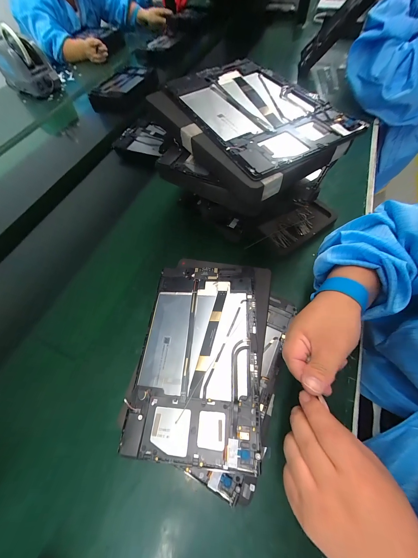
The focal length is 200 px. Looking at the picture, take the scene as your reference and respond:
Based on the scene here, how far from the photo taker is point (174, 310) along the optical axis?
0.991 feet

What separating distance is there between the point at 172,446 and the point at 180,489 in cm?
8.6

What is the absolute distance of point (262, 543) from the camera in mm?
217

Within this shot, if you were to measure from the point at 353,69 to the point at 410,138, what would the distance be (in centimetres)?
27.7

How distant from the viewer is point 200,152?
0.243 meters

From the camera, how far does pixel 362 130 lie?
8.70 inches

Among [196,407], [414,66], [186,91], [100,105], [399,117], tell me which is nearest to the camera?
[196,407]

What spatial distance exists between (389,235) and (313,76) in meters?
0.857

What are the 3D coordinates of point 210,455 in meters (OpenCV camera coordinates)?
(0.002, 0.181, 0.210)

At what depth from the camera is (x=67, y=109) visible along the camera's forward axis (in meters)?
0.818

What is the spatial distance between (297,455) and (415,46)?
2.857ft

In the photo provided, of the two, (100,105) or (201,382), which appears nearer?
(201,382)

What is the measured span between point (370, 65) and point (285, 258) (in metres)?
0.645

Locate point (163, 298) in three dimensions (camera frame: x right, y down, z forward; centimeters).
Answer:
(-7.1, 3.0, 31.5)

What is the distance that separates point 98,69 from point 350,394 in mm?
1366

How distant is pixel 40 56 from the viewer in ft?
2.375

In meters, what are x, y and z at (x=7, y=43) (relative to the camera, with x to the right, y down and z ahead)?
(-0.678, -0.789, 0.687)

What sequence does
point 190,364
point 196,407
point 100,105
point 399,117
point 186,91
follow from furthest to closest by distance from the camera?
point 100,105 > point 399,117 > point 186,91 > point 190,364 > point 196,407

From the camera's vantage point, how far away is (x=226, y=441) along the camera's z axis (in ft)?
0.700

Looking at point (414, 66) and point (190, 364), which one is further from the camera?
point (414, 66)

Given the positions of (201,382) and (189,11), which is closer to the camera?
(201,382)

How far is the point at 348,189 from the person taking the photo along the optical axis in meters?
0.473

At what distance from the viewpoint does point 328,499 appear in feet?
0.477
